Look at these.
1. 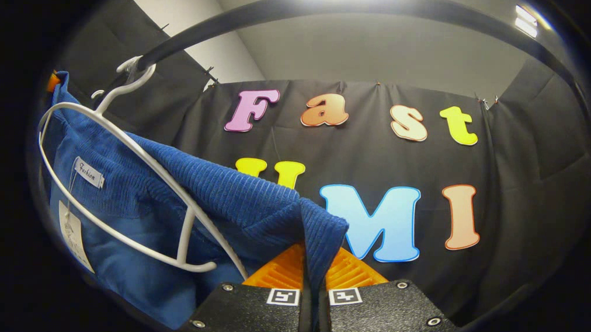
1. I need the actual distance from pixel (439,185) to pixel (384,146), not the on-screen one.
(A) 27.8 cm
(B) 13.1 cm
(A) 27.8 cm
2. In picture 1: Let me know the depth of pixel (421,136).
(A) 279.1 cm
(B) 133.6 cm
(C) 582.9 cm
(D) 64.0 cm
(D) 64.0 cm
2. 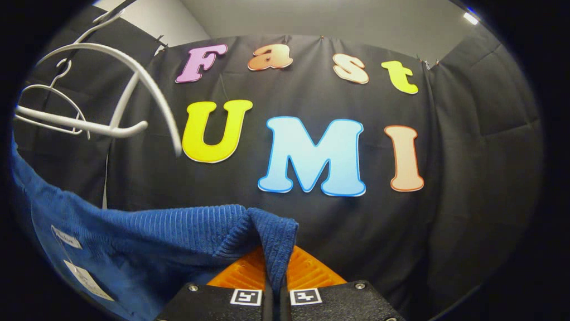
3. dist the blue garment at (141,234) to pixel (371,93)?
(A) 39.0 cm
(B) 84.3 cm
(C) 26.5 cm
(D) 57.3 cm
(B) 84.3 cm
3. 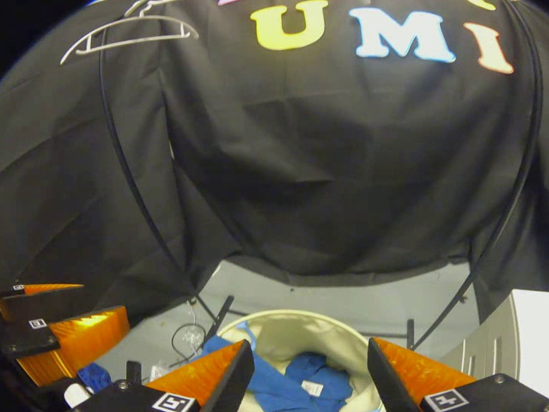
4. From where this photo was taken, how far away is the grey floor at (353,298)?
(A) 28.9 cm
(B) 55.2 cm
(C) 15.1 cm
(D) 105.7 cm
(D) 105.7 cm
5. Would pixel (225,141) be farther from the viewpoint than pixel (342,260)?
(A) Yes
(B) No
(B) No
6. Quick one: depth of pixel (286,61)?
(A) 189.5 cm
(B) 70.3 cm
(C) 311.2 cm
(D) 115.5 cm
(B) 70.3 cm
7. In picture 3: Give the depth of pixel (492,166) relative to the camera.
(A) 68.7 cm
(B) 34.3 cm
(A) 68.7 cm
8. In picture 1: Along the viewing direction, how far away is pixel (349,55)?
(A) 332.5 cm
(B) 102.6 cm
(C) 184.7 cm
(C) 184.7 cm
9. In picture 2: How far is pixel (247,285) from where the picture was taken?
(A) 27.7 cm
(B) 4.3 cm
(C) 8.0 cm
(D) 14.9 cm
(C) 8.0 cm
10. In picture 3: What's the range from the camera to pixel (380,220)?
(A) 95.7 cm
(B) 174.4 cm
(A) 95.7 cm
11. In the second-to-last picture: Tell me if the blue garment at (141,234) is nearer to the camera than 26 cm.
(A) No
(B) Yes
(B) Yes
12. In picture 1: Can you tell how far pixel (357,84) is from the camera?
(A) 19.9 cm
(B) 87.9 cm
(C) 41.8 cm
(B) 87.9 cm
